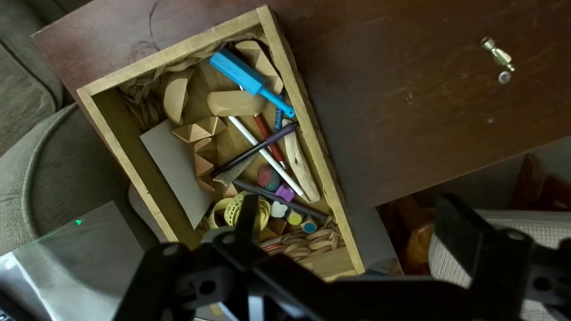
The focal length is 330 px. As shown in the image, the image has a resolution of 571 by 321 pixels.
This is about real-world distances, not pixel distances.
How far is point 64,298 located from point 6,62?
1.464 ft

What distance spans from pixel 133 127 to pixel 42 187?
19.5cm

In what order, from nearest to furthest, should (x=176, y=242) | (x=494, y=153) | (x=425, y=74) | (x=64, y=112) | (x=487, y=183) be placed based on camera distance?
(x=176, y=242), (x=425, y=74), (x=494, y=153), (x=64, y=112), (x=487, y=183)

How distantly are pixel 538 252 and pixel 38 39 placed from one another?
0.53 metres

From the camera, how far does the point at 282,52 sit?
0.958 feet

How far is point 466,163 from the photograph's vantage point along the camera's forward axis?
0.43 metres

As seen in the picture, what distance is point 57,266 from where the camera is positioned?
1.275 feet

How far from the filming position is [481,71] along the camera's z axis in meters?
0.38

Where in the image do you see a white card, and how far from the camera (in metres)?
(174,169), 0.400 metres

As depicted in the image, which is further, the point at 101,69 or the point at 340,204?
the point at 101,69

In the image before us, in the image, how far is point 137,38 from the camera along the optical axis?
39.1 centimetres

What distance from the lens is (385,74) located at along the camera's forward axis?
1.275ft

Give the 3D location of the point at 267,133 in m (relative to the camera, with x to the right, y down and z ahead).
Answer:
(-0.025, -0.037, 0.415)

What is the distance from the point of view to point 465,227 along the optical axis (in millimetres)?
133

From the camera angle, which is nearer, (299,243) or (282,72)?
(282,72)

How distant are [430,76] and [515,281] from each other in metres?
0.35

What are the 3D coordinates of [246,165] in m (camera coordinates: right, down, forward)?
(-0.055, 0.003, 0.433)

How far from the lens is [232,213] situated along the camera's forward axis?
1.396 ft
